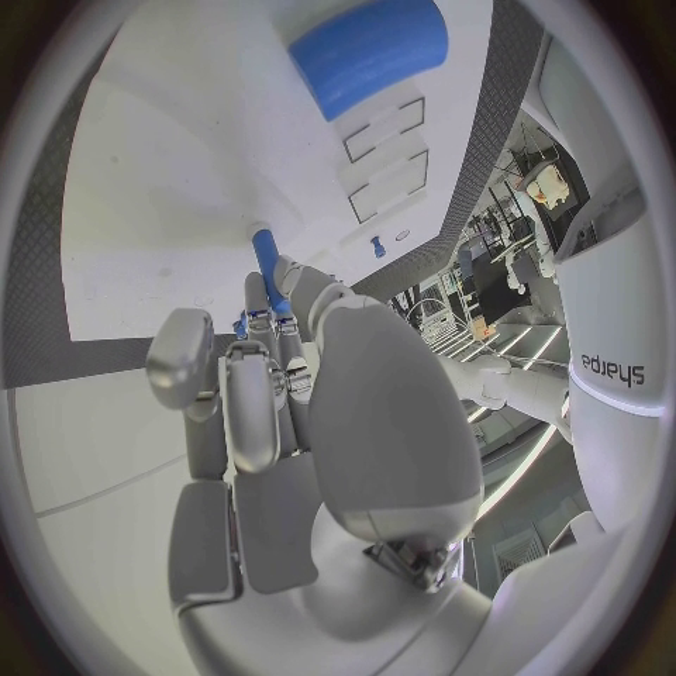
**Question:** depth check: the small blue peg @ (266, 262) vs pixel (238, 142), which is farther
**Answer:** the small blue peg @ (266, 262)

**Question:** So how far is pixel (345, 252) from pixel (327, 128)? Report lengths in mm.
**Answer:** 145 millimeters

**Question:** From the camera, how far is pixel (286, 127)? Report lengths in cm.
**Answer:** 7.7 centimeters

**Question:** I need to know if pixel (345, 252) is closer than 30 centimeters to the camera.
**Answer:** yes

